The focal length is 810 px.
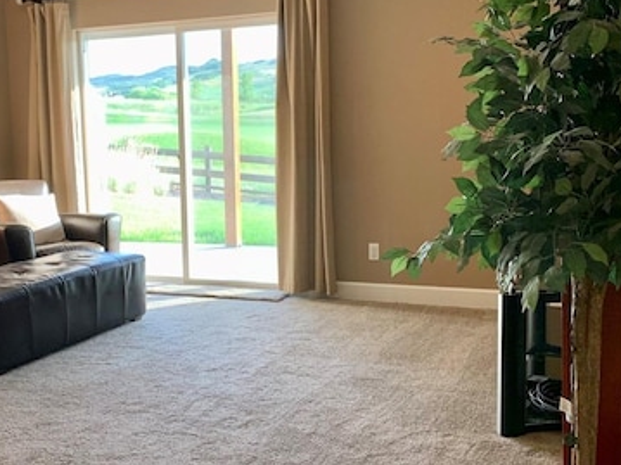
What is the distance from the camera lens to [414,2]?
5.65m

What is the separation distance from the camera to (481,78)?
1926 mm

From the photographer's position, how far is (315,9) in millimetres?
5770

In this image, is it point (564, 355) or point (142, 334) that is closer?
point (564, 355)

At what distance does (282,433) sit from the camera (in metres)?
3.26

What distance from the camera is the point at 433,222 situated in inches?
226

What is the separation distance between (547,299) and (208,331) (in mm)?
2291

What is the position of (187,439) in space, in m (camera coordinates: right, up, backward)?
(-0.49, -0.82, -3.17)

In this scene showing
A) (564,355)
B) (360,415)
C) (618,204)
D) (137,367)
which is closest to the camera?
(618,204)

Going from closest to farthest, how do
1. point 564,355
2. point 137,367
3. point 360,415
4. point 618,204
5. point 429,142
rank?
point 618,204, point 564,355, point 360,415, point 137,367, point 429,142

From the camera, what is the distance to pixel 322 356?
4391 mm

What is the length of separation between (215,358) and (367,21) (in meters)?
2.76

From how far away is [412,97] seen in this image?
5.72 meters

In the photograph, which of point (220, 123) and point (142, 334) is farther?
point (220, 123)

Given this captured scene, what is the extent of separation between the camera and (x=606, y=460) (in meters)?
2.43

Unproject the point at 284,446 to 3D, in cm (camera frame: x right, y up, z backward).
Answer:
(-10, -83, -312)

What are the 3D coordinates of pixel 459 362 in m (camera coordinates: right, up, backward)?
(0.77, -0.68, -4.31)

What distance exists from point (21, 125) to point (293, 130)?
2602 millimetres

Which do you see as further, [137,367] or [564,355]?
[137,367]

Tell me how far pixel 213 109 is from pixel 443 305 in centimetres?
230

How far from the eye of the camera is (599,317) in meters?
1.98

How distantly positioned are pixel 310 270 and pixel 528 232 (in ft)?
13.9

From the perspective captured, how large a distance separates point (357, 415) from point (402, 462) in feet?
1.66
